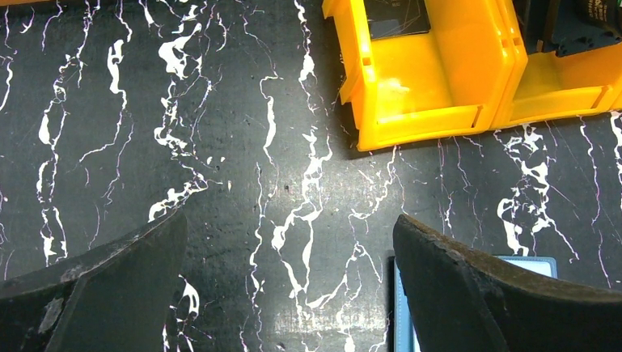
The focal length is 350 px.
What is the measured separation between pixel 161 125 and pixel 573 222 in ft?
1.31

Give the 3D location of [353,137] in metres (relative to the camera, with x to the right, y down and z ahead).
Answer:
(0.040, -0.036, 0.331)

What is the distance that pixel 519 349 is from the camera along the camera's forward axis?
6.8cm

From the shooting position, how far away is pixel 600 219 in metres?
0.35

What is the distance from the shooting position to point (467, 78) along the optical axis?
310 millimetres

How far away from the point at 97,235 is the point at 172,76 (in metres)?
0.16

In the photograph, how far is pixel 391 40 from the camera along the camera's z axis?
0.35 m

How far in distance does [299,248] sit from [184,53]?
21.0 centimetres

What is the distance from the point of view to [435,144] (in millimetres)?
341

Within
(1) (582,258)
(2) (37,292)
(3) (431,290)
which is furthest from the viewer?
(1) (582,258)

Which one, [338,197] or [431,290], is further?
[338,197]

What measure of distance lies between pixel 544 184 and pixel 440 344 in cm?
31.3

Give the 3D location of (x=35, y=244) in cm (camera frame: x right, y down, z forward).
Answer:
(-23.1, 5.8, 27.8)

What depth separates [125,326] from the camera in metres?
0.09

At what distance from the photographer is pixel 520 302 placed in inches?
2.67

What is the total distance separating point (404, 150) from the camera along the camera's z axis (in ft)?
1.10

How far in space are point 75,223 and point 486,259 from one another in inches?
12.26

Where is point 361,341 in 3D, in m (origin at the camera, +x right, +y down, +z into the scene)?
(0.044, 0.142, 0.302)

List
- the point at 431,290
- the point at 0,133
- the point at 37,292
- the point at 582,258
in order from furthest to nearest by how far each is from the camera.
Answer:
the point at 582,258 > the point at 0,133 > the point at 431,290 > the point at 37,292

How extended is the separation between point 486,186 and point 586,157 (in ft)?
0.38

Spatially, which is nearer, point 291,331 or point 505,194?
point 291,331

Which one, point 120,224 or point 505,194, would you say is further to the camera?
point 505,194

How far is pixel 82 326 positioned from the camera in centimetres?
7.4
